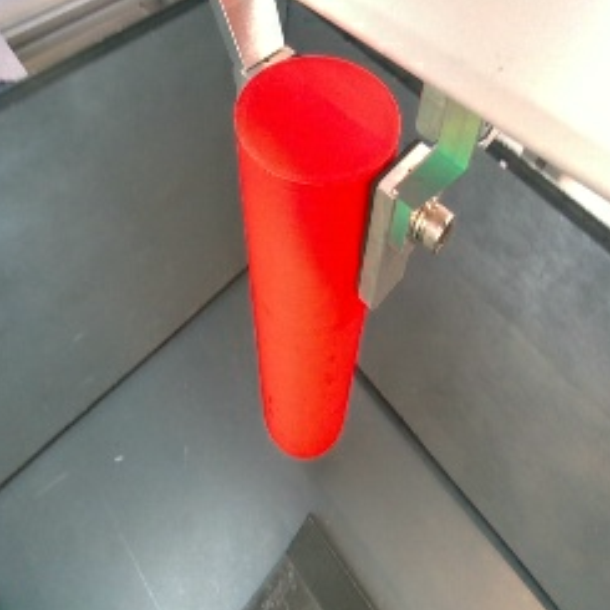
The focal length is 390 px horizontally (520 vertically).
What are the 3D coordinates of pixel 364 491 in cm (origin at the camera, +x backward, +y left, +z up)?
(-37.3, -5.7, -13.4)

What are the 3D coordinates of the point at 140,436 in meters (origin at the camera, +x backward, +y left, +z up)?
(-0.380, 0.162, -0.098)

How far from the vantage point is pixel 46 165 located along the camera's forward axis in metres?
0.34

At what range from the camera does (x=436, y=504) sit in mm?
372

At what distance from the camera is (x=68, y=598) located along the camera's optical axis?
322mm

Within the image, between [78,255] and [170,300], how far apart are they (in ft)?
0.31

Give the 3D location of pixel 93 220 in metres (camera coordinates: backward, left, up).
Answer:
(-0.366, 0.202, 0.061)

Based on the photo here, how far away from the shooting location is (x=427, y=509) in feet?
1.21

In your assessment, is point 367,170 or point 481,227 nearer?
point 367,170

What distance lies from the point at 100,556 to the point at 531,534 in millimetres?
378

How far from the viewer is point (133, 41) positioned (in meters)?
0.37

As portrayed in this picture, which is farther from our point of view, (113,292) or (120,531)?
(113,292)

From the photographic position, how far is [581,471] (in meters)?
0.33

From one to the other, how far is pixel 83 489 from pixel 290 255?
336 millimetres

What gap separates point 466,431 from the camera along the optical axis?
365 millimetres

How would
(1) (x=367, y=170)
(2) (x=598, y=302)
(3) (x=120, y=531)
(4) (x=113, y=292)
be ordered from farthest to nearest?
(4) (x=113, y=292), (3) (x=120, y=531), (2) (x=598, y=302), (1) (x=367, y=170)

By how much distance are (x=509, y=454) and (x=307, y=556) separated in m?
0.19

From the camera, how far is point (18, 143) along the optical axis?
328 mm

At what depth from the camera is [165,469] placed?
0.37 meters

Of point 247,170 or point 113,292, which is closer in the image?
point 247,170

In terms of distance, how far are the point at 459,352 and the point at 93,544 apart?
1.171 ft

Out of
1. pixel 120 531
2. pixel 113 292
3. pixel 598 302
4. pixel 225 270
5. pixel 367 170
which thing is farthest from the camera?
pixel 225 270

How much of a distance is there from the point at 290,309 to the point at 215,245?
0.31 meters
